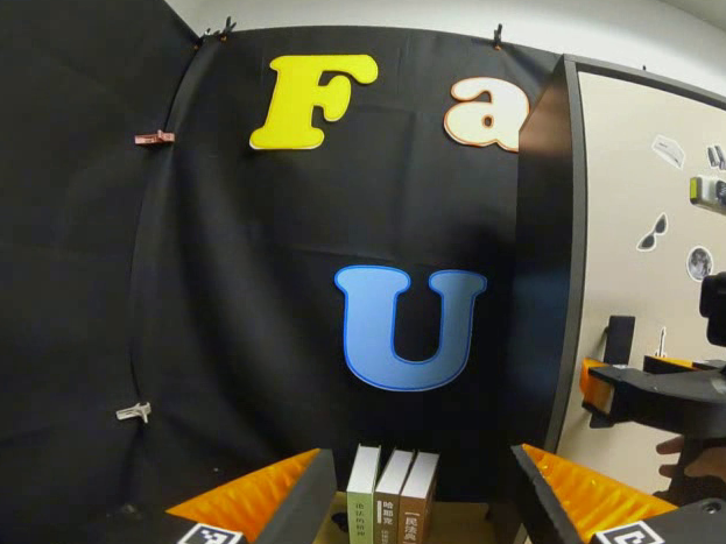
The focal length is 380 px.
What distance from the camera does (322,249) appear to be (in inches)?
31.68

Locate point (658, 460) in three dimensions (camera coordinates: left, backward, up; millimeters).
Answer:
(-381, -316, -292)

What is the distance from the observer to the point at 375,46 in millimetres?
816

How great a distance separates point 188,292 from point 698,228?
0.949 metres

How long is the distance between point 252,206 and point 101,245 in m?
0.362

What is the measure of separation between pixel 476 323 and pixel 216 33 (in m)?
1.152

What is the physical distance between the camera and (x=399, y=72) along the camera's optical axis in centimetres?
80.9

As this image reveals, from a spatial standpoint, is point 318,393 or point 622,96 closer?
point 622,96

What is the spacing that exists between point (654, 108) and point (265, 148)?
0.773m

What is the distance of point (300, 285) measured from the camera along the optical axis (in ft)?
2.642

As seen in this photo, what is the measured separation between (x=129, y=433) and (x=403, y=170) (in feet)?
3.167

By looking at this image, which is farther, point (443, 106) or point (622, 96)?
point (443, 106)

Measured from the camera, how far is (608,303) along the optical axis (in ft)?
1.112

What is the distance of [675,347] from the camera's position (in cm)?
31.3

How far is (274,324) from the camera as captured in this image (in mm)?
801

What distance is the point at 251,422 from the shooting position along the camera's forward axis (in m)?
0.799

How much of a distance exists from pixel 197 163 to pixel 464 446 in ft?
3.247

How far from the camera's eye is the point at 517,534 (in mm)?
367

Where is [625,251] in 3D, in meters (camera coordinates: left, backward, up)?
(-0.285, -0.335, 0.028)

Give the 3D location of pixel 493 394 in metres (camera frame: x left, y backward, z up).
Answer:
(-0.293, -0.776, -0.322)
